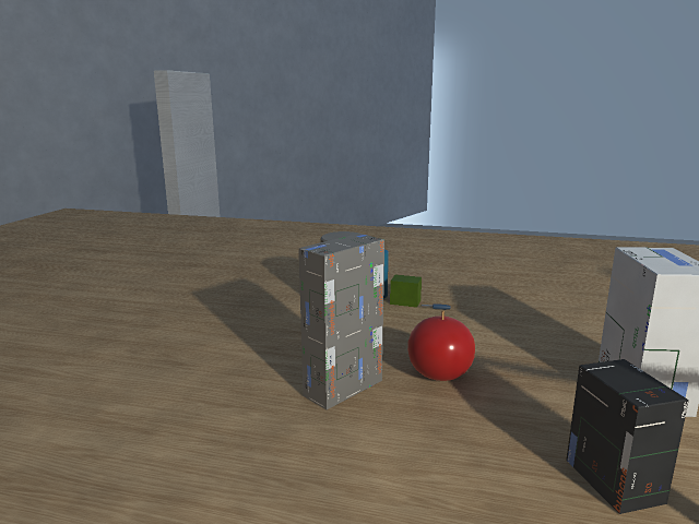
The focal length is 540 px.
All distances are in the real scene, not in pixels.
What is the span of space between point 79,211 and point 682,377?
1.48m

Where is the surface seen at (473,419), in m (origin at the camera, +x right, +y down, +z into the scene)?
(0.124, 0.158, 0.540)

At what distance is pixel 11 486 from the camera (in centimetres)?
44.9

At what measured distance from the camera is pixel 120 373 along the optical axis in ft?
2.07

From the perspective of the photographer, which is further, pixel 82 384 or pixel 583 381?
pixel 82 384

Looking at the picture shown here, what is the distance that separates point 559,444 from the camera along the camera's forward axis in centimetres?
50.1

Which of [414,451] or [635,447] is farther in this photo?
[414,451]

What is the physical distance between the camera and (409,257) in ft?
3.54

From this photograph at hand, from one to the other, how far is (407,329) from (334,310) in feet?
0.79

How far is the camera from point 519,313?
2.626ft

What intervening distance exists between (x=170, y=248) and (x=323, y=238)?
495 mm

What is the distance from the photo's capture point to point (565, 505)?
0.43 metres

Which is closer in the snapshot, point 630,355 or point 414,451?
point 414,451

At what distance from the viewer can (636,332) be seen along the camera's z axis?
542mm

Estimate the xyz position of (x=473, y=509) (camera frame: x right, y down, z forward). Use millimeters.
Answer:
(97, 194, 424)

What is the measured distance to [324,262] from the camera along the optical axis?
1.671 feet

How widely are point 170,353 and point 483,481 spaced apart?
0.41 m
